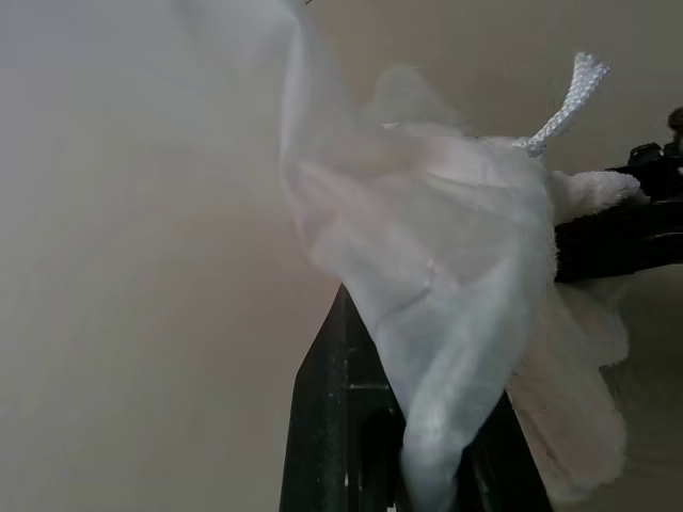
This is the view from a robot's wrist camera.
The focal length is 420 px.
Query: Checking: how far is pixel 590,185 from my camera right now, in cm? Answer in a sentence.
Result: Pixel 590,185 is at a depth of 14.0 centimeters.
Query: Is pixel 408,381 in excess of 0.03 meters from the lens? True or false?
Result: true
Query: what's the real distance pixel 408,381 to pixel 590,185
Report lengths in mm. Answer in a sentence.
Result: The actual distance between pixel 408,381 and pixel 590,185 is close to 116 millimeters.
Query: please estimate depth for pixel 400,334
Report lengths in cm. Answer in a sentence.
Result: The z-distance from the camera to pixel 400,334 is 6.5 centimeters.
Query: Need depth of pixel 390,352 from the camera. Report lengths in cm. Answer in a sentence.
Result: Pixel 390,352 has a depth from the camera of 6.4 centimeters.
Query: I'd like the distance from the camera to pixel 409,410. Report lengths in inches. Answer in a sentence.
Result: Measured from the camera, pixel 409,410 is 2.4 inches away.
